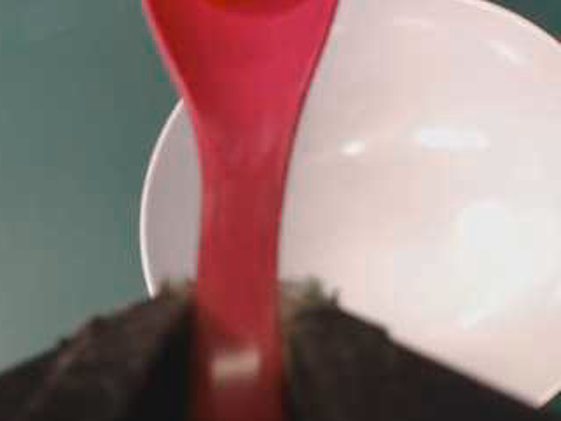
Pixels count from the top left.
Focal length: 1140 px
Input: What distance separates the surface at (341, 255) from the camera?
A) 822 millimeters
B) 200 millimeters
C) 405 millimeters
D) 1668 millimeters
Output: C) 405 millimeters
Input: What distance separates the surface at (544, 285) from the camera?
A) 209 millimeters
B) 68 millimeters
C) 119 millimeters
D) 368 millimeters
Output: D) 368 millimeters
Input: What distance separates the surface at (460, 7) from the camera?
A) 374 millimeters
B) 600 millimeters
Output: A) 374 millimeters
Input: What distance separates the surface at (339, 231) from the camera?
A) 408 millimeters
B) 247 millimeters
Output: A) 408 millimeters
Input: What distance separates the surface at (53, 25) from the camera?
A) 1031 millimeters
B) 1525 millimeters
C) 471 millimeters
D) 697 millimeters
Output: C) 471 millimeters
Input: What distance separates the surface at (540, 313) from the camera?
A) 3154 millimeters
B) 362 millimeters
C) 1533 millimeters
D) 745 millimeters
Output: B) 362 millimeters
Input: Work out how far the surface at (460, 7) is from the surface at (70, 107).
A) 325 millimeters
B) 637 millimeters
C) 166 millimeters
D) 1247 millimeters
Output: C) 166 millimeters
Input: Range to the surface at (70, 107)?
A) 456 millimeters
B) 761 millimeters
Output: A) 456 millimeters
